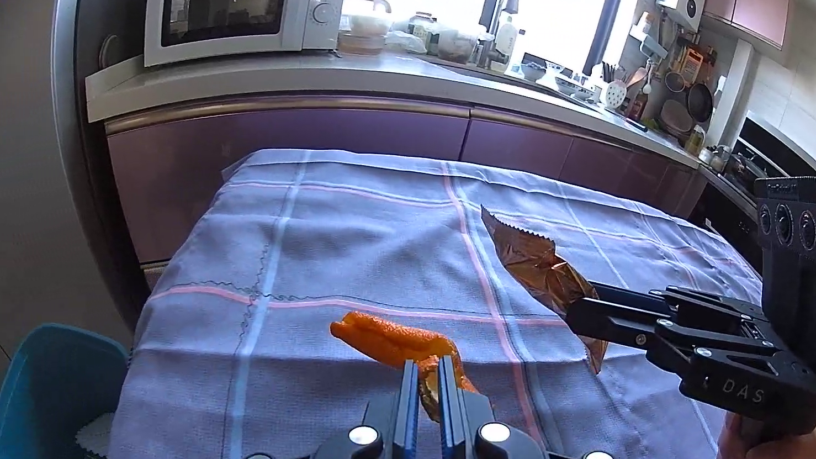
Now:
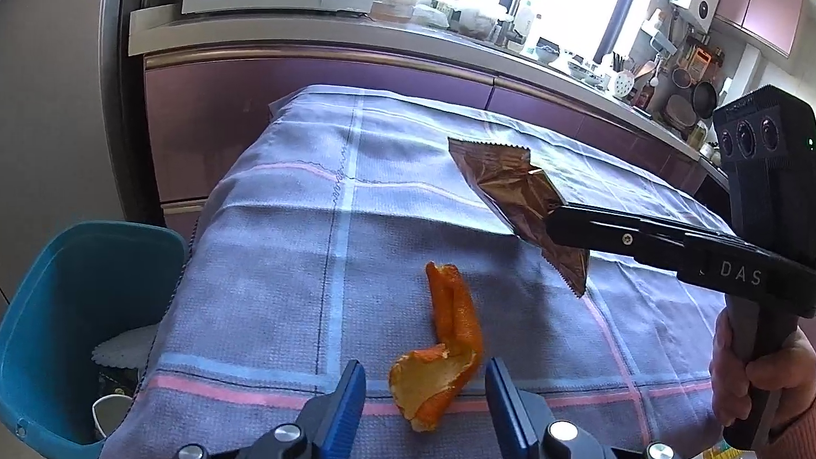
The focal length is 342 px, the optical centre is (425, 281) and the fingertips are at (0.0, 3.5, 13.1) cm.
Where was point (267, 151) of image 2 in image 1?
[186, 263]
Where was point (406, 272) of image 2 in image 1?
[306, 428]
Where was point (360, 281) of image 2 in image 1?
[258, 443]
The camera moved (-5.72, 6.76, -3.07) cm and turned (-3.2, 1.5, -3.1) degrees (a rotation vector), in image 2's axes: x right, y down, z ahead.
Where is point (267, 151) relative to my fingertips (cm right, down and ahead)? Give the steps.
Same point in image 1: (186, 263)
Lens distortion: too large to triangulate
Estimated depth ≈ 23.2 cm
Right of the camera ≈ -12.3 cm
Down from the camera ≈ -10.1 cm
From the fingertips = (right, down, depth) - fingertips = (-12.3, -10.1, 23.2) - (0.0, 3.5, 13.1) = (-12.3, -13.6, 10.1) cm
Is that point where the fingertips would close? no
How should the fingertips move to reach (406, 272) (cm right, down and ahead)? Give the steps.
Same point in image 1: (306, 428)
Lens distortion: too large to triangulate
Estimated depth ≈ 18.4 cm
Right of the camera = (x - centre x) · depth / focal length = (406 - 425) · 18.4 / 342 = -1.0 cm
Down from the camera = (y - centre y) · depth / focal length = (272 - 281) · 18.4 / 342 = -0.5 cm
From the fingertips = (right, down, depth) - fingertips = (-1.0, -0.5, 18.4) - (0.0, 3.5, 13.1) = (-1.0, -4.0, 5.3) cm
Is that point where the fingertips would close? no
